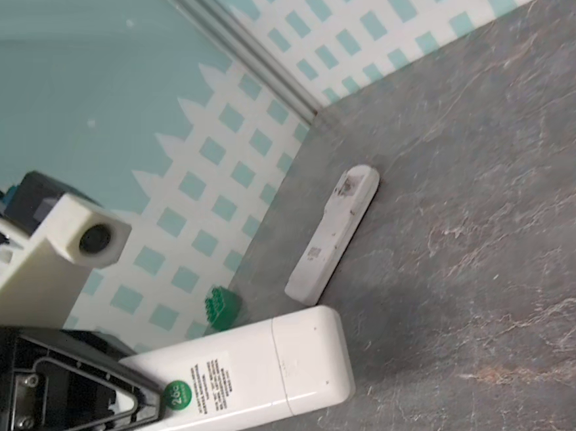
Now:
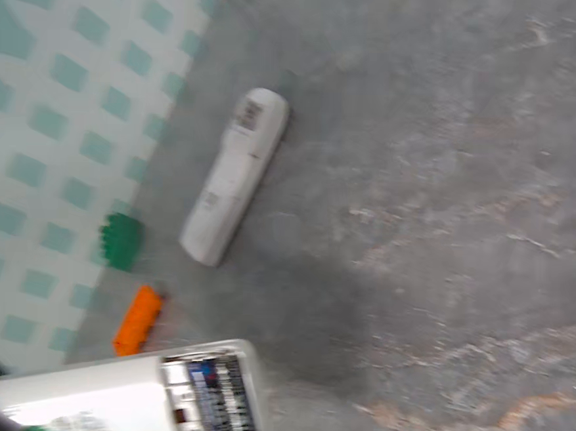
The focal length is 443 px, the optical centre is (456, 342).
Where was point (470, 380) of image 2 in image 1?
[573, 324]
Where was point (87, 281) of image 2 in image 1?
hidden
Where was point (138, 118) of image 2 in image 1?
[240, 219]
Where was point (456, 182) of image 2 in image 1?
[539, 187]
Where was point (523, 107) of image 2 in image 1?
out of view
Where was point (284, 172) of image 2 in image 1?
[378, 222]
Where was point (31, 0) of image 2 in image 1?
[173, 133]
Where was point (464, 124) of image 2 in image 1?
[541, 148]
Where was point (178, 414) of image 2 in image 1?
moved
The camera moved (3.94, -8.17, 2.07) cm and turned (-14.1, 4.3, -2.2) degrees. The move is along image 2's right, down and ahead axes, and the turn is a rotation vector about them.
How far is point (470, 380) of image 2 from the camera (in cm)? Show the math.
Match in image 1: (573, 324)
Lens distortion: small
Corrected for the turn = (573, 324) rotated by (14.1, -4.3, 2.2) degrees = (545, 217)
Parallax in y = 217 − 380 = -163 px
Pixels from centre = 217 − 342 = -125 px
Depth = (focal length × move down − pixels from centre × move ahead) ÷ parallax = (443 × (-8.17) − (-125) × 2.07) ÷ (-163) = (-3619.31 − (-258.75)) ÷ (-163) = -3360.56 ÷ (-163) = 20.6 cm
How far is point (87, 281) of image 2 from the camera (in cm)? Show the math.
Match in image 1: hidden, so can't triangulate
Depth ≈ 60.3 cm
